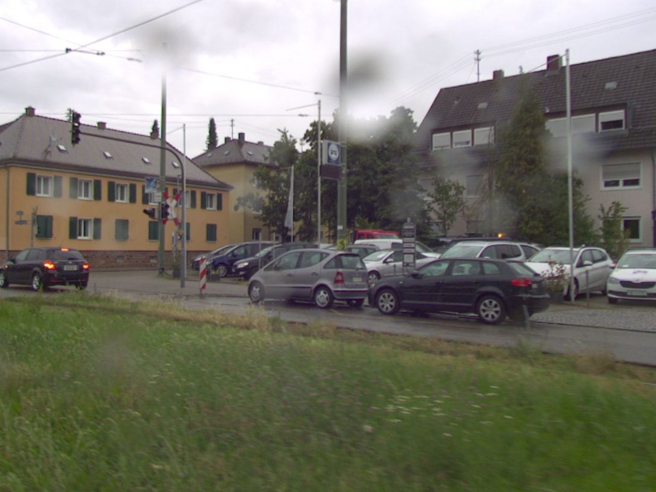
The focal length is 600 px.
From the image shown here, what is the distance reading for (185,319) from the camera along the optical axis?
11.5 metres

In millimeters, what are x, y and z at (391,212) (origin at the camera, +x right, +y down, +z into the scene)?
(3745, -1944, 36734)

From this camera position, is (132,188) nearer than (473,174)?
No

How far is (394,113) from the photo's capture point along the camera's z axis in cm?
5011

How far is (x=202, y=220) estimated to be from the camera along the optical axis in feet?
165

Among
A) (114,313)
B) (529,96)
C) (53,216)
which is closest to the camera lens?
(114,313)

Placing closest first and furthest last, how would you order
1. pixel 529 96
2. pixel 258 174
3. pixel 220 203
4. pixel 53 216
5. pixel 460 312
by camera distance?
pixel 460 312 → pixel 529 96 → pixel 53 216 → pixel 220 203 → pixel 258 174

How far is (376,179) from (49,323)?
1412 inches

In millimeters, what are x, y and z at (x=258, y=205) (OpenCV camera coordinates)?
(-6708, -3735, 57557)

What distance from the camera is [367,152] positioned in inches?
1694

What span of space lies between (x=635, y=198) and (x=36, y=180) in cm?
3591

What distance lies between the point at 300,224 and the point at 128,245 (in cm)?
2566

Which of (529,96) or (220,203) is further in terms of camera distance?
(220,203)

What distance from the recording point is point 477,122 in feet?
132

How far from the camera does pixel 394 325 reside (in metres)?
12.4

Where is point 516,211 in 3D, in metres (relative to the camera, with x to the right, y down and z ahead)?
(10.45, -1.91, 34.96)

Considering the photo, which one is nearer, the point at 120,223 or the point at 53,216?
the point at 53,216

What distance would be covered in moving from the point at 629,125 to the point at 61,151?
1433 inches

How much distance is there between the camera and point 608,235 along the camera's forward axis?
33625 millimetres

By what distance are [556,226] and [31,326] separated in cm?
3102

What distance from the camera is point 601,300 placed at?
19157mm

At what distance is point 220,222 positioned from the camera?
5198 centimetres

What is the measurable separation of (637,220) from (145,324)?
3529 cm
